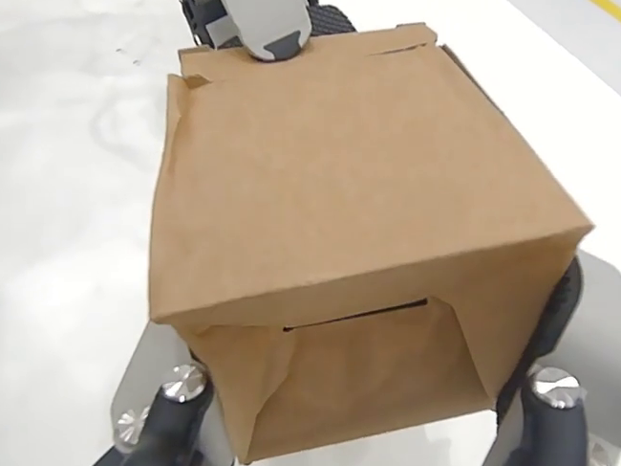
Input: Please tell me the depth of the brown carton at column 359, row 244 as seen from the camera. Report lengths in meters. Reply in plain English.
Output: The distance from the camera to the brown carton at column 359, row 244 is 0.083 meters.
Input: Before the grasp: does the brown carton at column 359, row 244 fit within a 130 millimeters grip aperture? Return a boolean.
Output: true
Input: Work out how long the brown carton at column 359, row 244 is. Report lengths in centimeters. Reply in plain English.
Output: Judging from the image, the brown carton at column 359, row 244 is about 11.4 centimeters long.
